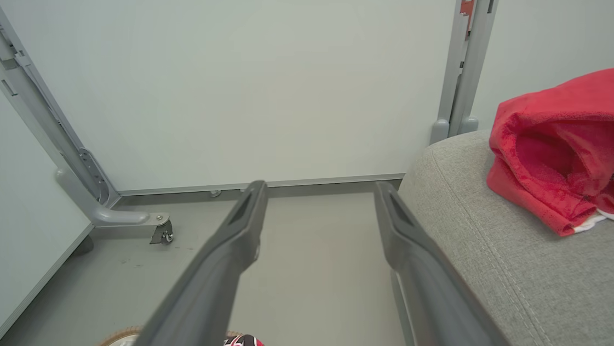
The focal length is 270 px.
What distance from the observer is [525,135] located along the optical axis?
0.790 ft

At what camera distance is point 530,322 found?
19.5 centimetres

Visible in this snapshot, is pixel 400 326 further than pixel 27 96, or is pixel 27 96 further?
pixel 27 96

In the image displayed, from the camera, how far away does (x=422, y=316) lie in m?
0.06

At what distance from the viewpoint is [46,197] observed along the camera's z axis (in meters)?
0.60

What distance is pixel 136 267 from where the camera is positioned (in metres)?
0.69

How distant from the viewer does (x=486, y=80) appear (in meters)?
0.59

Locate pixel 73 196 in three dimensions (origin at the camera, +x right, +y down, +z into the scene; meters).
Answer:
(-0.584, 0.058, 0.663)

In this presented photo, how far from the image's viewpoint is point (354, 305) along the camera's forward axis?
54.9cm

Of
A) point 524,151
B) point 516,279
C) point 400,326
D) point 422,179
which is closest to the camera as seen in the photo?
point 516,279

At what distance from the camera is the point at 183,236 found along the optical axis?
764 mm

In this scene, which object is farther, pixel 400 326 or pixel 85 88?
pixel 85 88

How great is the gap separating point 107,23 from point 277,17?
364 millimetres

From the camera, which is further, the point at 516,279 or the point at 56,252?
the point at 56,252

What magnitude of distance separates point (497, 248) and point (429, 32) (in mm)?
472

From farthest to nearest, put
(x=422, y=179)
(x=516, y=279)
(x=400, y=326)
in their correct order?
(x=400, y=326), (x=422, y=179), (x=516, y=279)

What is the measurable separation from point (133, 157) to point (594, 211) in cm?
91.6

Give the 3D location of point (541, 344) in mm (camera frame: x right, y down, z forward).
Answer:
(167, 122, 183)

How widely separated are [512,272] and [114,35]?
78.0cm

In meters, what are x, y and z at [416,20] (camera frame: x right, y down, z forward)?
(0.222, -0.310, 0.527)

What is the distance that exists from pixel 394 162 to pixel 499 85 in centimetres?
29.7

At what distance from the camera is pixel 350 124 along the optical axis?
0.67 m

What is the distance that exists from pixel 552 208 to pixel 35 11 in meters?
0.92
